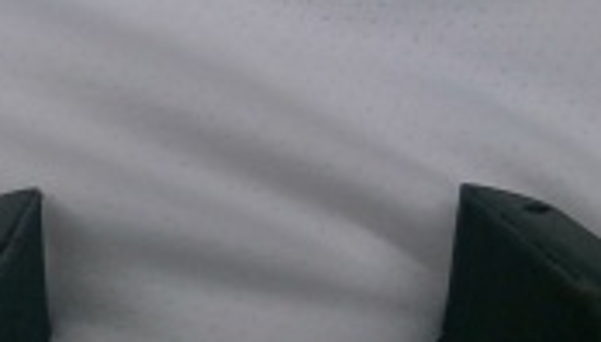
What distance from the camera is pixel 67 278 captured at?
94 mm

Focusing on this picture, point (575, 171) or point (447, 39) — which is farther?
point (447, 39)

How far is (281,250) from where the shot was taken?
3.86 inches

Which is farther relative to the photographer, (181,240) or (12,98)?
(12,98)

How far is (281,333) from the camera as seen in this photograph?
0.311 feet

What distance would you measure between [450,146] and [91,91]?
0.058 metres

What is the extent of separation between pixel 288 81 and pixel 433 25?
30 mm

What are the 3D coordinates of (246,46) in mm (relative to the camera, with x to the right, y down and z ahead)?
(-10, -22, 131)

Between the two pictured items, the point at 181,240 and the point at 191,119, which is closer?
the point at 181,240

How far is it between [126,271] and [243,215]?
0.017m

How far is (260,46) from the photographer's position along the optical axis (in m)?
0.132

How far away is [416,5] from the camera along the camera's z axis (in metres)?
0.143

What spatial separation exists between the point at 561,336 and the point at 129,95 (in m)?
0.075

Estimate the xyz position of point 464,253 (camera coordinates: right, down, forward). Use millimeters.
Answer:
(20, 10, 98)

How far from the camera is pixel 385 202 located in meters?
0.102

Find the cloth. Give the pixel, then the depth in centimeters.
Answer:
(143,19), 12.9 centimeters

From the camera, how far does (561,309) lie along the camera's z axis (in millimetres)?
79

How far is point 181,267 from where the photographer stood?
96 mm
